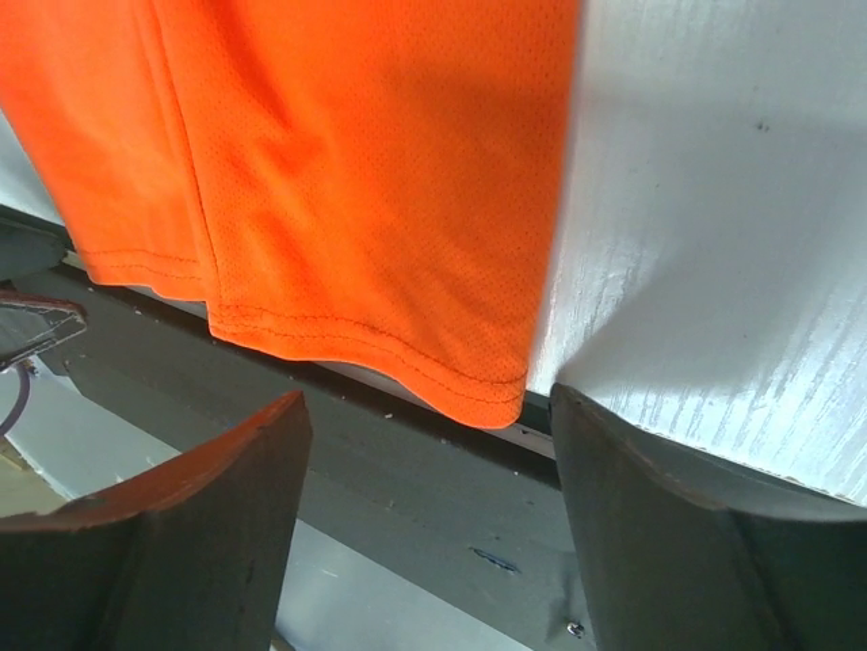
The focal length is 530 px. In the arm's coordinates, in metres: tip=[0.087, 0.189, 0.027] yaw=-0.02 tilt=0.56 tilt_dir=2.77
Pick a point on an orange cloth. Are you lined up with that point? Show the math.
Orange cloth: at (332, 172)
Spot straight below the gripper: (437, 385)
Error right in the picture ≈ -0.037 m
Error up in the picture ≈ 0.052 m
Picture right, in the arm's axes = (cos(yaw), sin(yaw)) = (cos(-0.02), sin(-0.02)) = (1.000, -0.020)
Picture up, in the arm's axes = (-sin(yaw), cos(yaw)) = (0.020, 1.000)
Move = error right × picture right + error up × picture up = -0.037 × (1.000, -0.020) + 0.052 × (0.020, 1.000) = (-0.036, 0.053) m
Target = tip + move = (0.087, 0.189) + (-0.036, 0.053) = (0.051, 0.242) m
Length of the move = √((-0.036)² + 0.053²) = 0.064 m
Lined up (within 0.02 m)? 0.064 ≥ 0.02, so no
